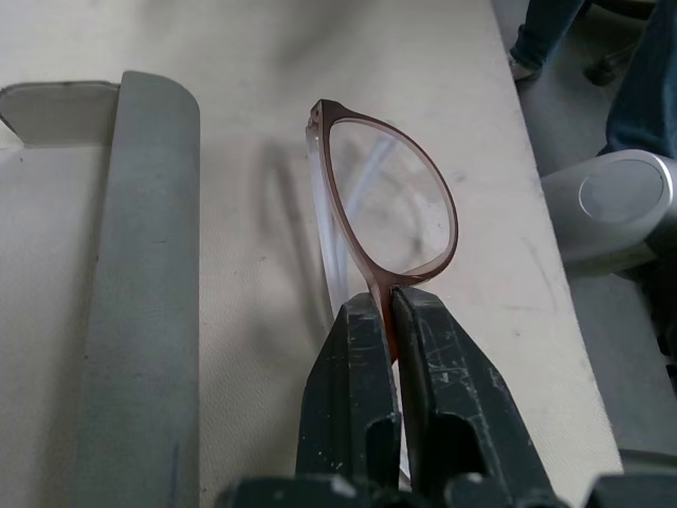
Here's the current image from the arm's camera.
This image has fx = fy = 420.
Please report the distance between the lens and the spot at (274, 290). Roughly 12.5 centimeters from the viewpoint.
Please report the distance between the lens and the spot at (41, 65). Roughly 14.8 centimeters from the viewpoint.
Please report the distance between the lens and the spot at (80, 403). Roughly 8.1 centimeters from the viewpoint.
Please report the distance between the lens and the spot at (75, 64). Roughly 15.1 centimeters from the viewpoint.
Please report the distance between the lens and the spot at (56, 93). Roughly 12.0 centimeters from the viewpoint.
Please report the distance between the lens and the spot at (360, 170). Roughly 13.3 centimeters from the viewpoint.
